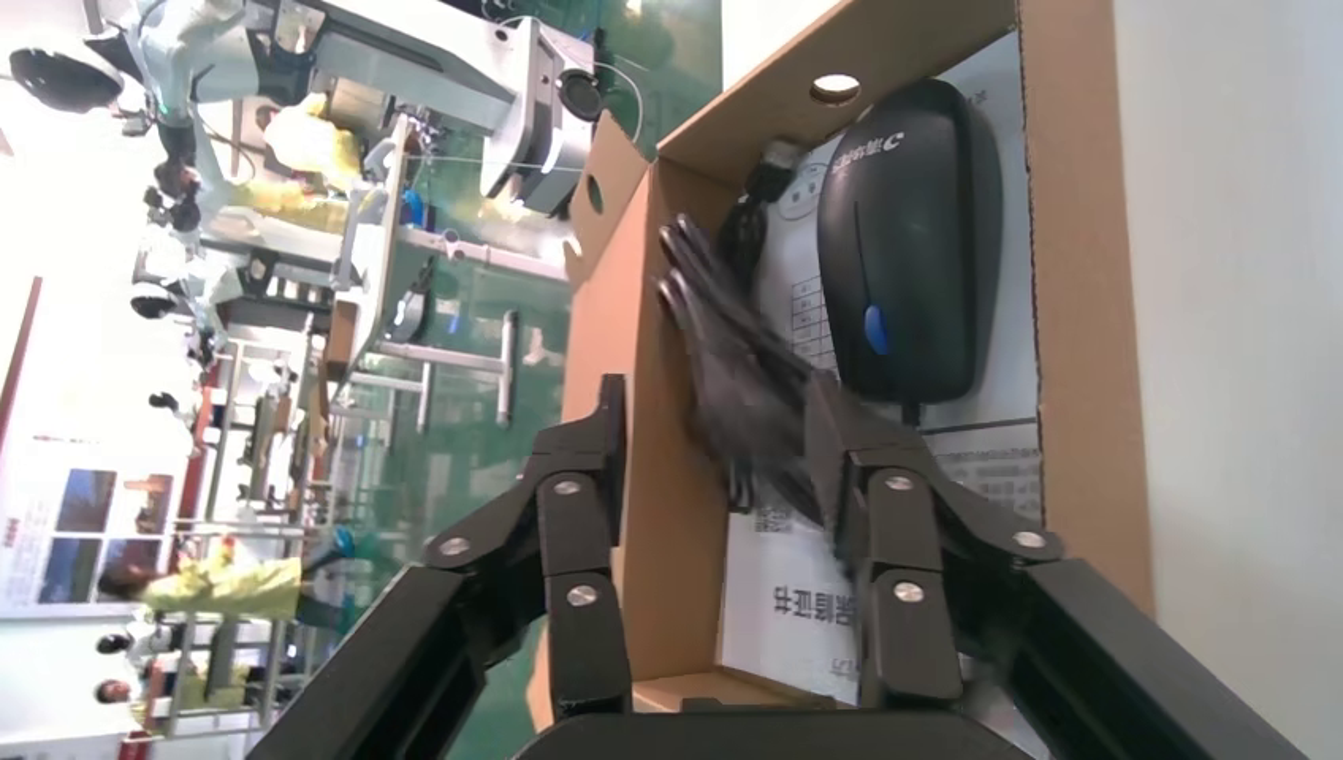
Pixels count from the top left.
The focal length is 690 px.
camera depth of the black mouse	0.212 m
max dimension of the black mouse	0.102 m
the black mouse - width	0.052 m
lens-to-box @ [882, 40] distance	0.236 m
